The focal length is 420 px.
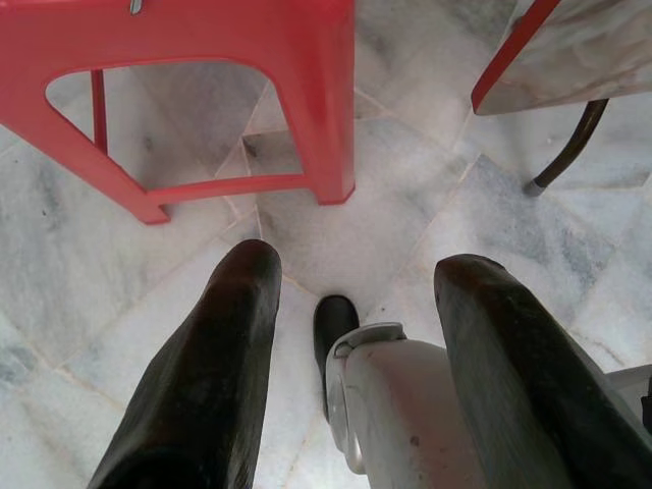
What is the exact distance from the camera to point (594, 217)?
2.163 ft

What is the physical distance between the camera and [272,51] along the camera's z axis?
0.242 meters

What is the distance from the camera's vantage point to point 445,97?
0.667 m

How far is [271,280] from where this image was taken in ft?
0.304

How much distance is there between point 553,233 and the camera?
2.154ft

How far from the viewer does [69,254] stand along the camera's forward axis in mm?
634

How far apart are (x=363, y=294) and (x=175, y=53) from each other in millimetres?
471

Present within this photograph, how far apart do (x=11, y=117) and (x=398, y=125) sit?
511 millimetres

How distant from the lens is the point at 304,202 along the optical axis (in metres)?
0.648

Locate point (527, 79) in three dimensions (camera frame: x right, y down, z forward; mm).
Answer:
(159, -133, 327)

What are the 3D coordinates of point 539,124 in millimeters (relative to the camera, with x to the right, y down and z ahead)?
(345, -198, 668)

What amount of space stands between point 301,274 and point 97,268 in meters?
0.313

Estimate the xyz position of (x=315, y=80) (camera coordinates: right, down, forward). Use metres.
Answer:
(-0.009, -0.115, 0.286)

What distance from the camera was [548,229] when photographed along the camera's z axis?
657mm

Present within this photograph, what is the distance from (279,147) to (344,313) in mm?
277

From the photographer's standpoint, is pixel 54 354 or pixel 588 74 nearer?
pixel 588 74

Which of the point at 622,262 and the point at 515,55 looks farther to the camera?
the point at 622,262

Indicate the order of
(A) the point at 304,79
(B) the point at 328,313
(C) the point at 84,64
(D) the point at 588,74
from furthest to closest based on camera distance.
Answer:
(B) the point at 328,313 > (D) the point at 588,74 > (A) the point at 304,79 > (C) the point at 84,64

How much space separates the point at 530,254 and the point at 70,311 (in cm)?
71.9

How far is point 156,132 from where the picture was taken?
64.9 cm

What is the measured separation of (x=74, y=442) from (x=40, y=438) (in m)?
0.051

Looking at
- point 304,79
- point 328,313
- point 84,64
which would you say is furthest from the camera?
point 328,313

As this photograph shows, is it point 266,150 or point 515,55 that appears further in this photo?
point 266,150
